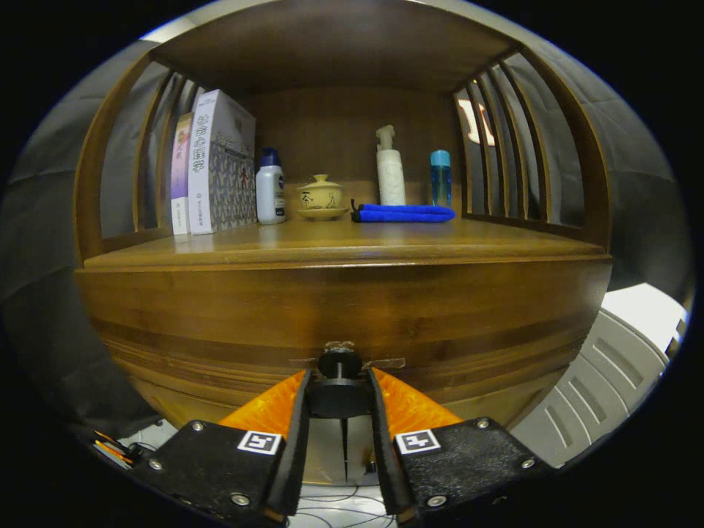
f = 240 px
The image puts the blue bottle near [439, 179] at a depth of 14.4 in.
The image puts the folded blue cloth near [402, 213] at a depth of 12.2 in.
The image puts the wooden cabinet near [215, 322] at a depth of 5.3 in.
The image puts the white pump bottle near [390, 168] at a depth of 14.5 in.
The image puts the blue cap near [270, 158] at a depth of 12.6 in.
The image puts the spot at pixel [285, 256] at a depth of 5.2 in.
